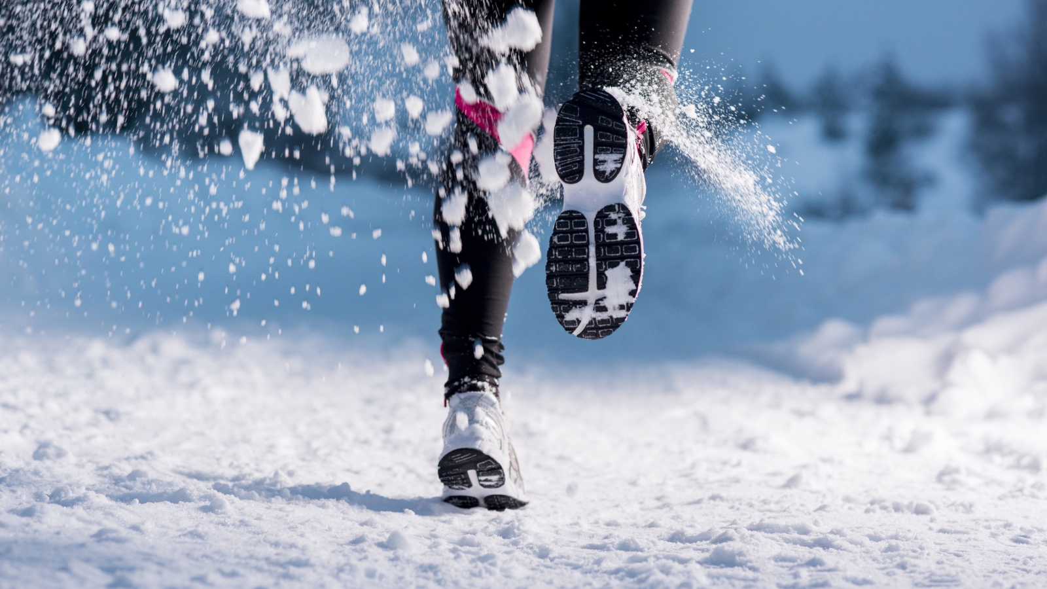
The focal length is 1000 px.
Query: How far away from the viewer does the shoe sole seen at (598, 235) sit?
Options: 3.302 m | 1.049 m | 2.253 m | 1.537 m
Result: 1.049 m
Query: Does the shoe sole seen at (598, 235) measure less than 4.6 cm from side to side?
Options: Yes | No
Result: No
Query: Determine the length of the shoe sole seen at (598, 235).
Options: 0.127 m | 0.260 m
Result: 0.260 m
